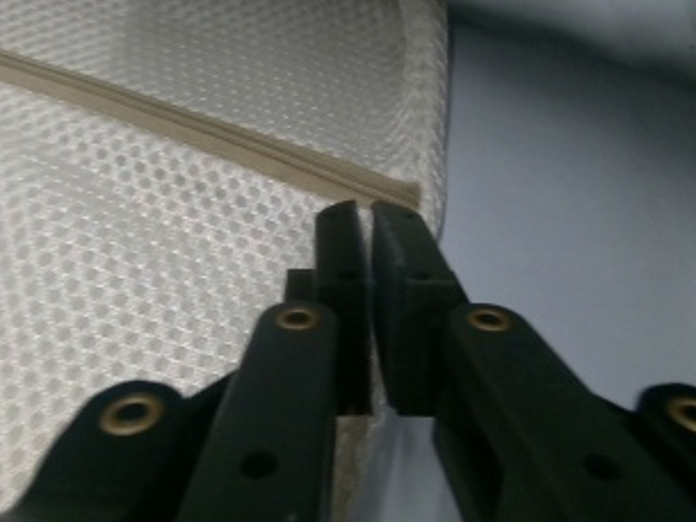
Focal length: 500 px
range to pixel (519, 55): 155 mm
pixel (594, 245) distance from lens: 123 mm
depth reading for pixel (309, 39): 142 mm
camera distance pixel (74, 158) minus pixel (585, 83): -37 mm
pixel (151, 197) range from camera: 110 mm
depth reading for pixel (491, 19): 163 mm
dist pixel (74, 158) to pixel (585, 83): 145 mm
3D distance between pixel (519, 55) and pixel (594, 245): 69 mm
